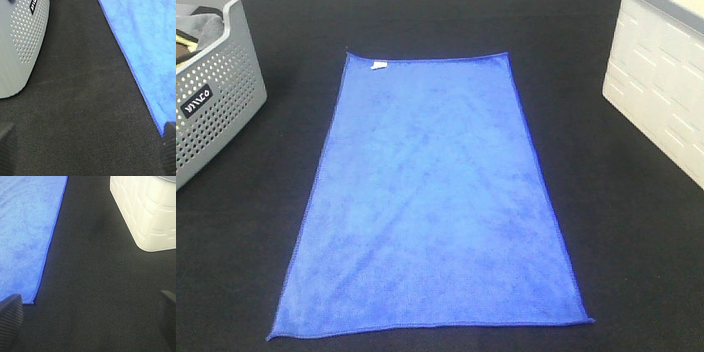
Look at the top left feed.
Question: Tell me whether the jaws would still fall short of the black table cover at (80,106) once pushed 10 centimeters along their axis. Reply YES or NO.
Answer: YES

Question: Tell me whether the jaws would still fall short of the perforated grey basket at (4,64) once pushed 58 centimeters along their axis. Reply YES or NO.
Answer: NO

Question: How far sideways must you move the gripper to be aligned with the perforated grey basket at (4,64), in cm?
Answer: left 12.2

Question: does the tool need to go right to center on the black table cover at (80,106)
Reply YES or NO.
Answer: NO

